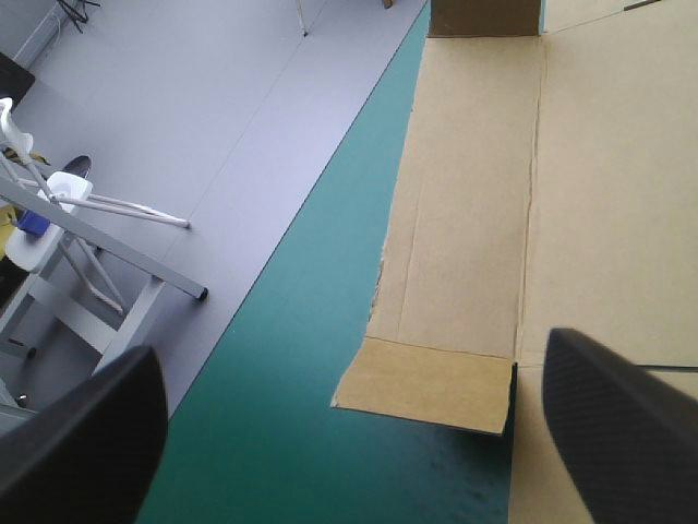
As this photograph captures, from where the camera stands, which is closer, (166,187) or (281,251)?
(281,251)

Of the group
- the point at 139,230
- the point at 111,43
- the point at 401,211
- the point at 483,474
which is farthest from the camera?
the point at 111,43

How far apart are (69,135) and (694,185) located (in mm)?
3946

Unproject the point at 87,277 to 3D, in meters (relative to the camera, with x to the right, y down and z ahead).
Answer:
(-1.091, 0.181, 2.310)

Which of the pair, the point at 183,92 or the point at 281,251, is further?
the point at 183,92

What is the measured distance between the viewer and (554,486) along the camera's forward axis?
289 millimetres

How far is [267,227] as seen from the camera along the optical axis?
194.5cm

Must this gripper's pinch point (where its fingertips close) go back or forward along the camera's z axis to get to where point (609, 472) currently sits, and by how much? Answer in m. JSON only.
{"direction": "back", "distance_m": 0.026}

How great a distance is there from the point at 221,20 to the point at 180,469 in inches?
122.78

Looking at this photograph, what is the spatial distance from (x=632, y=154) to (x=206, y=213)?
6.588ft

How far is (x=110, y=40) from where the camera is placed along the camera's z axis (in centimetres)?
419.5

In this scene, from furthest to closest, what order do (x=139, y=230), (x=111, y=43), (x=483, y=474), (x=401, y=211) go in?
(x=111, y=43) → (x=139, y=230) → (x=401, y=211) → (x=483, y=474)

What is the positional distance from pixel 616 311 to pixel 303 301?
0.245 m

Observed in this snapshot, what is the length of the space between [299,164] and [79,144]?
2117 mm

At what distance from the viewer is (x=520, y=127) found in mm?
422

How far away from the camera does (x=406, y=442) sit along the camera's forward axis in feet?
1.145

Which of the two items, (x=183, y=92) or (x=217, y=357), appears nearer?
(x=217, y=357)

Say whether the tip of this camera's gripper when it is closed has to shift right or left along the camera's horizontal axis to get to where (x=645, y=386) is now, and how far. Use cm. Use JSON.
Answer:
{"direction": "right", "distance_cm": 4.8}

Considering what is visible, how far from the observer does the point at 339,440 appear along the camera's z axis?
1.238 feet

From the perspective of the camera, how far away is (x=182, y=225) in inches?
88.21

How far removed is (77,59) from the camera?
4444 mm

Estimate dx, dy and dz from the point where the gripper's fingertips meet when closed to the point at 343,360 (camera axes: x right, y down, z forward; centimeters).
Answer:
(-0.3, 6.4, 29.0)

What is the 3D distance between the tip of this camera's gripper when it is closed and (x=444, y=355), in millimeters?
235

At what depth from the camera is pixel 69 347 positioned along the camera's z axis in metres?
2.163

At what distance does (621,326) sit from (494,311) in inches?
2.97

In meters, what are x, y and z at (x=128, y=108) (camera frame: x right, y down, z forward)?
(-1.312, -0.769, 3.296)

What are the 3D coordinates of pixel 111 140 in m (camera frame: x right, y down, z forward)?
(-1.366, -0.558, 3.190)
